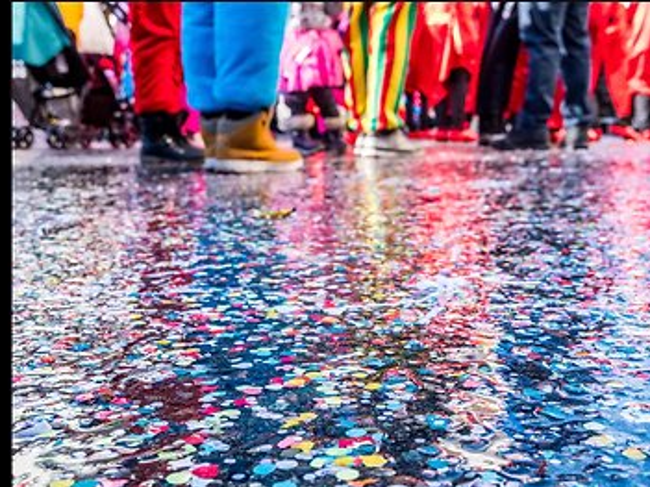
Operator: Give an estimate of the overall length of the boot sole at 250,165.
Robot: roughly 0.26 m
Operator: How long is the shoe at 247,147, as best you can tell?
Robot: roughly 0.27 m
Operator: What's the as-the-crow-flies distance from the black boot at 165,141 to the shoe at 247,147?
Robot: roughly 0.80 m
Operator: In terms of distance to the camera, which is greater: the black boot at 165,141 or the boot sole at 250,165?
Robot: the black boot
